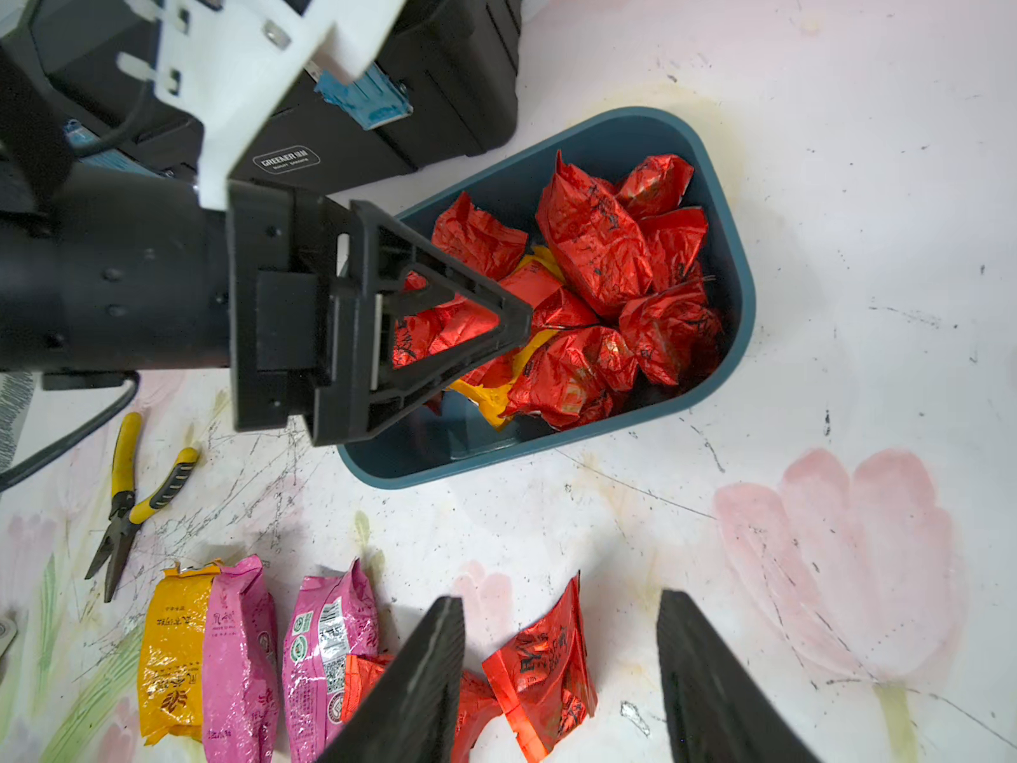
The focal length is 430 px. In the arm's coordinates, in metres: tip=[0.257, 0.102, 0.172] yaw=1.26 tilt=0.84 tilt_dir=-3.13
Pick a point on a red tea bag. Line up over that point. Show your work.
Red tea bag: at (538, 676)
Where the gripper would land: (654, 564)
Gap right in the picture ≈ -0.063 m
Gap up in the picture ≈ -0.053 m
Picture right, in the arm's axes = (cos(yaw), sin(yaw)) = (cos(1.26), sin(1.26)) = (0.306, 0.952)
Picture up, in the arm's axes = (-sin(yaw), cos(yaw)) = (-0.952, 0.306)
Move = gap right × picture right + gap up × picture up = -0.063 × (0.306, 0.952) + (-0.053) × (-0.952, 0.306) = (0.031, -0.076) m
Target = tip + move = (0.257, 0.102) + (0.031, -0.076) = (0.288, 0.026) m
Distance to move = √(0.031² + (-0.076)²) = 0.082 m
Lined up already (within 0.02 m)? 0.082 ≥ 0.02, so no
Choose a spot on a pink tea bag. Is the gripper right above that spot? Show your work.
Pink tea bag: at (335, 629)
Where the gripper would land: (654, 564)
Gap right in the picture ≈ -0.201 m
Gap up in the picture ≈ -0.040 m
Picture right, in the arm's axes = (cos(yaw), sin(yaw)) = (cos(1.26), sin(1.26)) = (0.306, 0.952)
Picture up, in the arm's axes = (-sin(yaw), cos(yaw)) = (-0.952, 0.306)
Move = gap right × picture right + gap up × picture up = -0.201 × (0.306, 0.952) + (-0.040) × (-0.952, 0.306) = (-0.023, -0.204) m
Target = tip + move = (0.257, 0.102) + (-0.023, -0.204) = (0.234, -0.102) m
Distance to move = √((-0.023)² + (-0.204)²) = 0.205 m
Lined up (within 0.02 m)? 0.205 ≥ 0.02, so no
